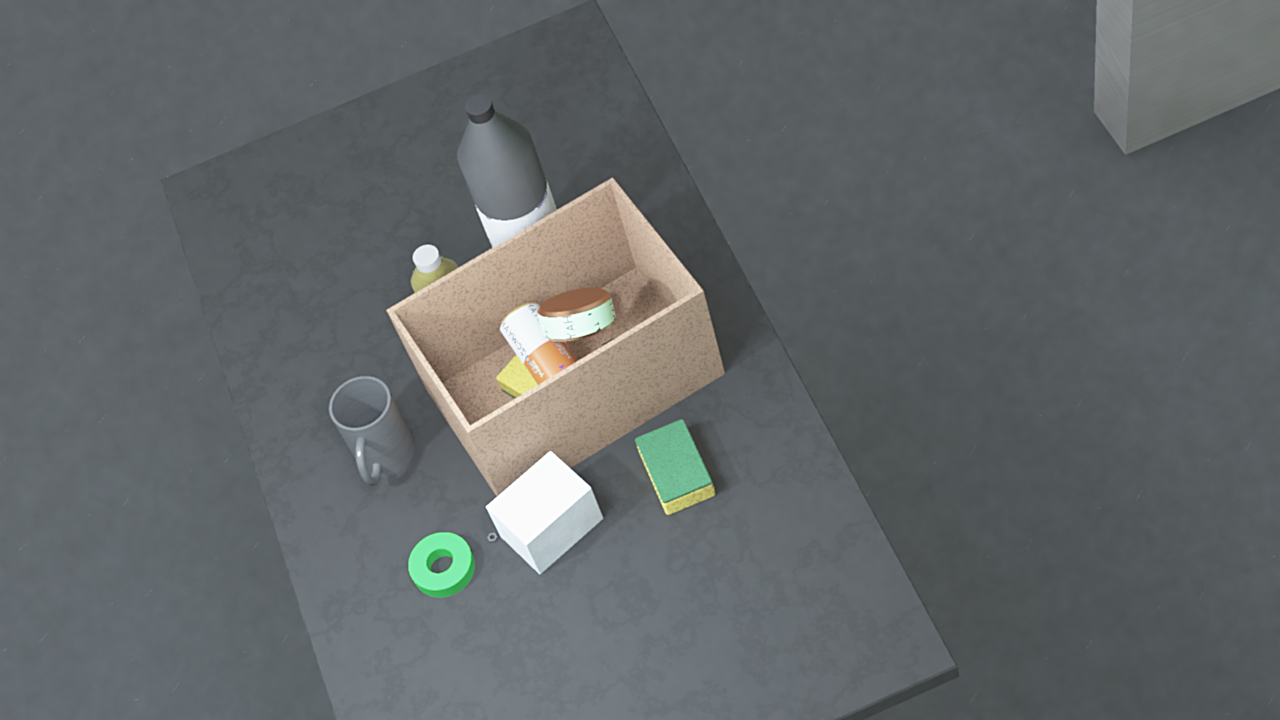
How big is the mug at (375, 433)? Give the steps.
True span ≈ 11.9 cm
Opposite edges: (349, 381), (395, 472)
Span in pixels = √((395 − 349)² + (472 − 381)²) = 102 px
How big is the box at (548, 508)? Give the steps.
True span ≈ 10.5 cm
Opposite edges: (509, 544), (581, 480)
Span in pixels = √((581 − 509)² + (544 − 480)²) = 96 px
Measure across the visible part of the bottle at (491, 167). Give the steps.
True span ≈ 8.5 cm
Opposite edges: (465, 178), (535, 150)
Span in pixels = √((535 − 465)² + (178 − 150)²) = 75 px
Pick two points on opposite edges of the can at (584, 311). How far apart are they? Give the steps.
True span ≈ 8.4 cm
Opposite edges: (540, 323), (612, 305)
Span in pixels = √((612 − 540)² + (323 − 305)²) = 74 px
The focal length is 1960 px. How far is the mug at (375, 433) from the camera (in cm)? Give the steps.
Distance from the camera = focal length × true span / span in pixels = 1960 × 11.9 / 102 = 228.7 cm
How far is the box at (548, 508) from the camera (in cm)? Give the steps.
Distance from the camera = focal length × true span / span in pixels = 1960 × 10.5 / 96 = 214.4 cm
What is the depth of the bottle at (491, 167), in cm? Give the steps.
Distance from the camera = focal length × true span / span in pixels = 1960 × 8.5 / 75 = 222.1 cm
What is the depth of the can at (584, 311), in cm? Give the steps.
Distance from the camera = focal length × true span / span in pixels = 1960 × 8.4 / 74 = 222.5 cm
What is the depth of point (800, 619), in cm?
210.2
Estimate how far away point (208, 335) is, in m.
3.320
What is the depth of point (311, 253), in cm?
249.6
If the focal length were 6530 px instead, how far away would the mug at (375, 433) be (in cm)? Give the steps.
Distance from the camera = focal length × true span / span in pixels = 6530 × 11.9 / 102 = 761.8 cm
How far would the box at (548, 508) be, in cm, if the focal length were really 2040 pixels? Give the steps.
Distance from the camera = focal length × true span / span in pixels = 2040 × 10.5 / 96 = 223.1 cm
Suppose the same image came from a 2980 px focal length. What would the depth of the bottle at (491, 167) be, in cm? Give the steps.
Distance from the camera = focal length × true span / span in pixels = 2980 × 8.5 / 75 = 337.7 cm
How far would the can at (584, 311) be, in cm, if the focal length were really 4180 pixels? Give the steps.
Distance from the camera = focal length × true span / span in pixels = 4180 × 8.4 / 74 = 474.5 cm
